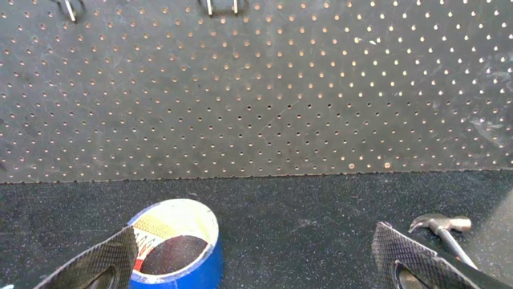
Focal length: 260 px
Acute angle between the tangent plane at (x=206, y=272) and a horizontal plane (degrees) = 89
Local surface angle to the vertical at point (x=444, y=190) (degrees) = 90
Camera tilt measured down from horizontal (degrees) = 30
